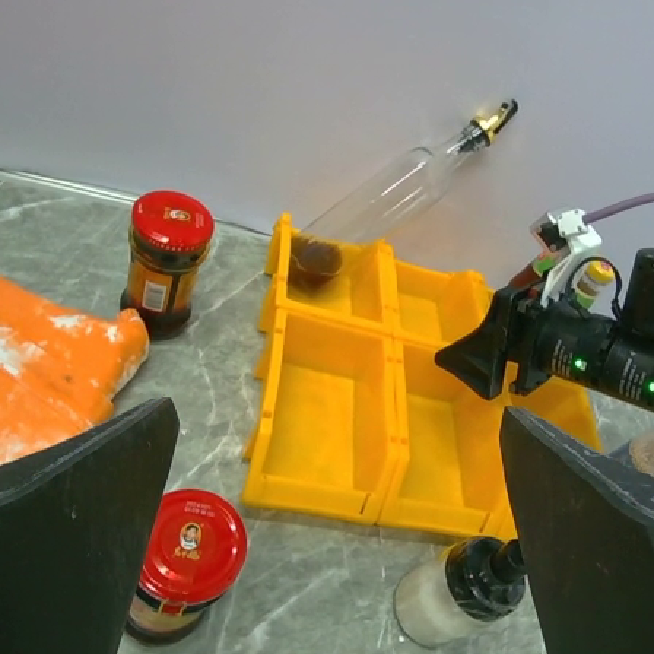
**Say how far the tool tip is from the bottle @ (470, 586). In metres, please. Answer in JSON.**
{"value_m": 0.315}

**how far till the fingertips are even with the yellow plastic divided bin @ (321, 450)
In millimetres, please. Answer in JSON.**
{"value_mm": 192}

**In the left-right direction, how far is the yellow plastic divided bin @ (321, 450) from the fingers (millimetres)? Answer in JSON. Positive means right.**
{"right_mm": -33}

